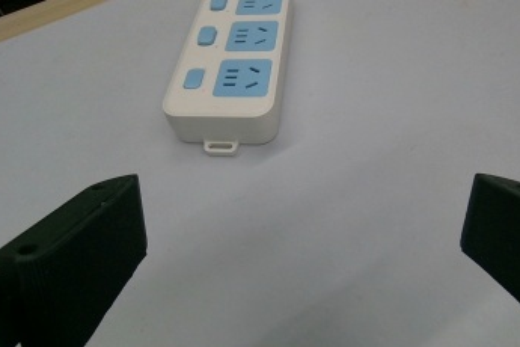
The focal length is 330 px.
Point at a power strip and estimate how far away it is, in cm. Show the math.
Position in the image: (228, 71)
Endpoints: (175, 68), (282, 81)
Size in pixels = sqrt((282 - 175)**2 + (81 - 68)**2) = 108 px
Real size ~ 7.4 cm
Depth = focal length * real size / size in pixels = 330 * 7.4 / 108 = 22.6 cm
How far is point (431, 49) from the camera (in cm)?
24.8
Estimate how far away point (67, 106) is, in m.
0.253
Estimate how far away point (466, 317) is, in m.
0.153
